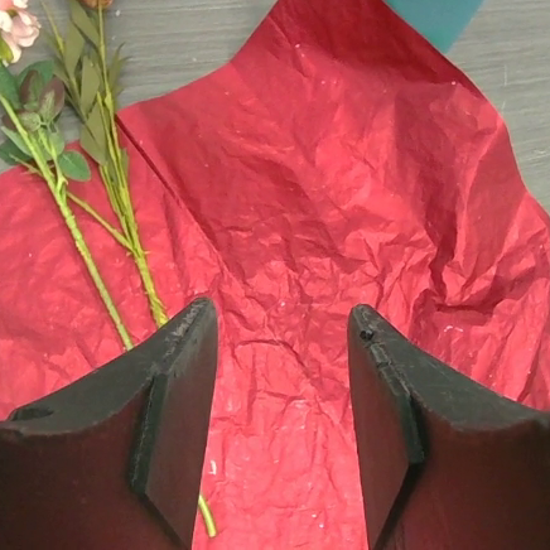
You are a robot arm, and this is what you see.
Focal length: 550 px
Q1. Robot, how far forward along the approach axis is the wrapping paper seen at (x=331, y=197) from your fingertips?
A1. about 25.1 centimeters

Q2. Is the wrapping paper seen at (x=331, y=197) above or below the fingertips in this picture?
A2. above

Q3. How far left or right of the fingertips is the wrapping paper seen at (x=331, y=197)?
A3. 3.9 centimeters to the right

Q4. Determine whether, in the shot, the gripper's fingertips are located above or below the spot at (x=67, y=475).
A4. above

